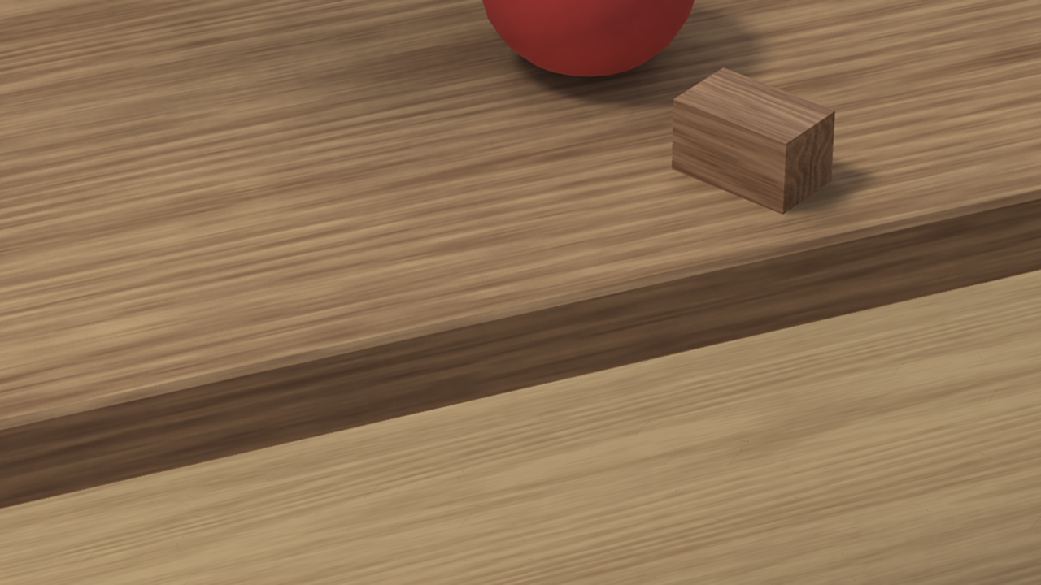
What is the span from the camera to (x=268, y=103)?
3.708 feet

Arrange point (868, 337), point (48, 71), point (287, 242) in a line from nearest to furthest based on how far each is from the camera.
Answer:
point (287, 242) < point (48, 71) < point (868, 337)

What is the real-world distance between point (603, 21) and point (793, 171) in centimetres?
8.3

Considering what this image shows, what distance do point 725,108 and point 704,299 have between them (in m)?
0.063

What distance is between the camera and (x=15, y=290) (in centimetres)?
103.9

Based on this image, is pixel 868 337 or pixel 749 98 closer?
pixel 749 98

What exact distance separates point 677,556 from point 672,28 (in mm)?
1089

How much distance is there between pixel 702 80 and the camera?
1.142 meters

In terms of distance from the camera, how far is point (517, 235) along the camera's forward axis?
1.064 metres

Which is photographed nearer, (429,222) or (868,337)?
(429,222)

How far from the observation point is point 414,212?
42.31 inches

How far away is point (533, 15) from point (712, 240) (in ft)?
0.333

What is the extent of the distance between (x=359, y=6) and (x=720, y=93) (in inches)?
6.11

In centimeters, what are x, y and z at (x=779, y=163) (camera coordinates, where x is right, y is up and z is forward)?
(7.8, 3.9, 106.5)

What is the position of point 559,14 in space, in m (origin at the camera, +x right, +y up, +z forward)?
(0.012, 0.087, 1.106)

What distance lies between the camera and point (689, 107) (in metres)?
1.079

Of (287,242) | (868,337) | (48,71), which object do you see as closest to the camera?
(287,242)

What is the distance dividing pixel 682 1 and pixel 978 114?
10.0cm

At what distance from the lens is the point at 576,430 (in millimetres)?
2297

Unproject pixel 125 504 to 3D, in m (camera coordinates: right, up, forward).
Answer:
(-0.248, -0.133, 2.230)

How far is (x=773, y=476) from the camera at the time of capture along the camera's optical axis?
225.4cm

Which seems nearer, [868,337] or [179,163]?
[179,163]

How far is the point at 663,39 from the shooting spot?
1123 millimetres
